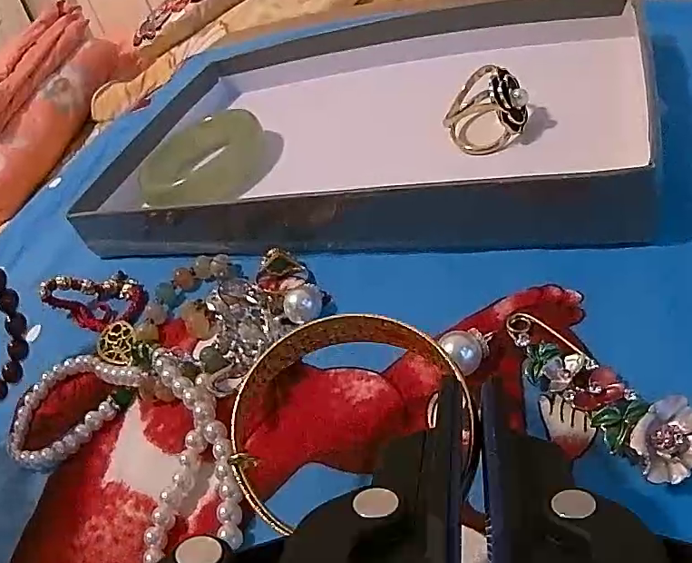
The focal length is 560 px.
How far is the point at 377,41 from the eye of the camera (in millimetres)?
327

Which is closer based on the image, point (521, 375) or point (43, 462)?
point (521, 375)

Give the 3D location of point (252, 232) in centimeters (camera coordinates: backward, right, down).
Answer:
(-23.2, -3.9, -2.0)

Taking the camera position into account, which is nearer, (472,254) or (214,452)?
(214,452)

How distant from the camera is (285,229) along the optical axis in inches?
8.72

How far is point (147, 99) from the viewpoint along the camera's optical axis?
1.551ft

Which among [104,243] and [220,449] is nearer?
[220,449]

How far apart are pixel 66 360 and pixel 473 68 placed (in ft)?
0.856

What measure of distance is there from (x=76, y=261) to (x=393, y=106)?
0.688 ft

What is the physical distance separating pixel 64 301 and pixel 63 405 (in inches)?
2.95

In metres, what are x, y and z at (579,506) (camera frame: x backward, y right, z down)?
(-0.068, 0.031, 0.032)

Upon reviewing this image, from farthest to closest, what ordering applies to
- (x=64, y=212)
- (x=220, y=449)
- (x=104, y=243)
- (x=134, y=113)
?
(x=134, y=113) → (x=64, y=212) → (x=104, y=243) → (x=220, y=449)

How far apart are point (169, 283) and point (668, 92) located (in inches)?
9.68

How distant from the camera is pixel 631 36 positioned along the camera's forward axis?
0.836 ft

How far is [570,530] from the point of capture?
65mm

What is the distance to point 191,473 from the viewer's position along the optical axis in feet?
0.562

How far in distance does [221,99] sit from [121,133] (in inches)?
4.29

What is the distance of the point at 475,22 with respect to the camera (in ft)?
0.962

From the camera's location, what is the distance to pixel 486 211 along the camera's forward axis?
0.179m

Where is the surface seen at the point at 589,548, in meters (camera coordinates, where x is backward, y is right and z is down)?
(-0.061, 0.029, 0.035)

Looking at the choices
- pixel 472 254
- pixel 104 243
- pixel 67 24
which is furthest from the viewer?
pixel 67 24

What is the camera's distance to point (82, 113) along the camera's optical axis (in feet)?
3.705

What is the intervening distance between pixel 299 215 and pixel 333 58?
7.11 inches
